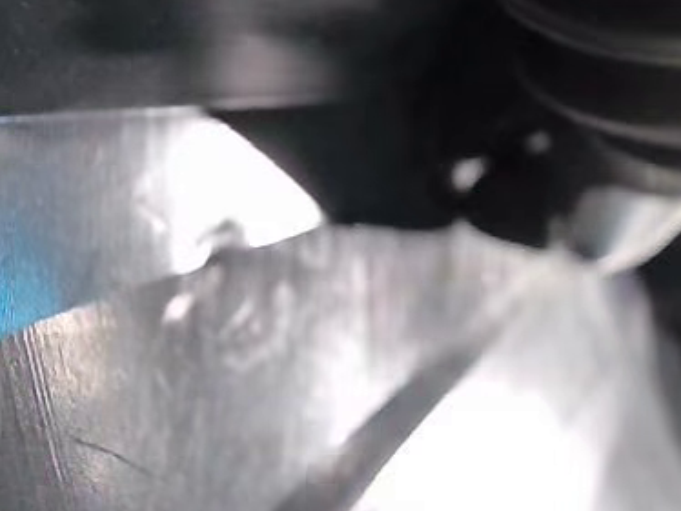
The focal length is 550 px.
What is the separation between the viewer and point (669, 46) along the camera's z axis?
58mm

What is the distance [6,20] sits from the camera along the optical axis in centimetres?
11.0

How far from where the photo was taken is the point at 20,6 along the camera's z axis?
10.9 cm

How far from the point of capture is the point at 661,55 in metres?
0.059

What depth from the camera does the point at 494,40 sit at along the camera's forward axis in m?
0.109
